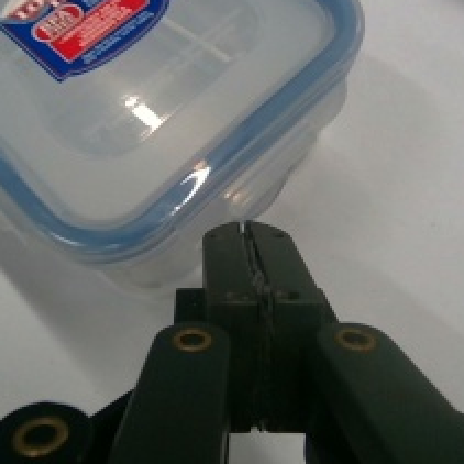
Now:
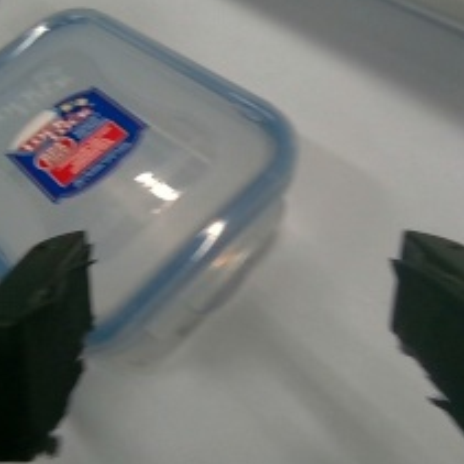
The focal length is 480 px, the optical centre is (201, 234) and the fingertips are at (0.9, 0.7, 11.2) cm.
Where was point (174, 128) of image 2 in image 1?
out of view
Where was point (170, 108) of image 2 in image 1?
out of view
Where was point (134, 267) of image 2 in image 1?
[164, 161]
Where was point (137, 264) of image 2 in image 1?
[167, 158]
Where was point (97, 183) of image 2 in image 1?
[112, 59]
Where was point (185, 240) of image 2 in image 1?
[227, 130]
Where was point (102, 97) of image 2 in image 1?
out of view
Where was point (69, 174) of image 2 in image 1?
[75, 48]
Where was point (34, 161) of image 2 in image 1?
[31, 32]
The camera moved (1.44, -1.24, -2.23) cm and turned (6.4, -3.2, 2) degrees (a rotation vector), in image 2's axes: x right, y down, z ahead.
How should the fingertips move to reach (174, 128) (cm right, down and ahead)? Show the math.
Same point in image 1: out of view, so can't triangulate
Depth by eye ≈ 14.2 cm
Right of the camera = (x - centre x) * depth / focal length = (174 - 201) * 14.2 / 480 = -0.8 cm
Down from the camera = (y - centre y) * depth / focal length = (128 - 234) * 14.2 / 480 = -3.1 cm
Offset = (right, down, depth) - fingertips = (-0.8, -3.1, 14.2) - (0.9, 0.7, 11.2) = (-1.7, -3.8, 3.0) cm
Between the fingers? no
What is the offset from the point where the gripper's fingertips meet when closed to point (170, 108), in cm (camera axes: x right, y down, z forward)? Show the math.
Same point in image 1: out of view, so can't triangulate
Depth by eye ≈ 14.7 cm
Right of the camera = (x - centre x) * depth / focal length = (170 - 201) * 14.7 / 480 = -0.9 cm
Down from the camera = (y - centre y) * depth / focal length = (108 - 234) * 14.7 / 480 = -3.9 cm
Offset = (right, down, depth) - fingertips = (-0.9, -3.9, 14.7) - (0.9, 0.7, 11.2) = (-1.8, -4.6, 3.5) cm
Between the fingers? no
